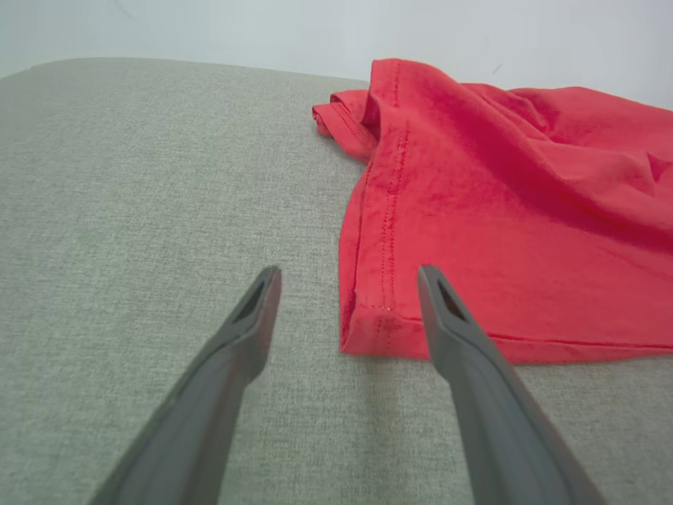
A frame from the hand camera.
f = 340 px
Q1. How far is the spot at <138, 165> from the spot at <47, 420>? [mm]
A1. 142 millimetres

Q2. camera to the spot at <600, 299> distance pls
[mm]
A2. 164 millimetres

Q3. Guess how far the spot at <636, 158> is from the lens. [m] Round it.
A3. 0.22 metres

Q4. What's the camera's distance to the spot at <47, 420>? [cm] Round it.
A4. 11 centimetres

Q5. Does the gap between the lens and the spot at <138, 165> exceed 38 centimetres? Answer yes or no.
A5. No

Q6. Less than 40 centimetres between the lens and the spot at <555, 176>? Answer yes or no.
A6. Yes

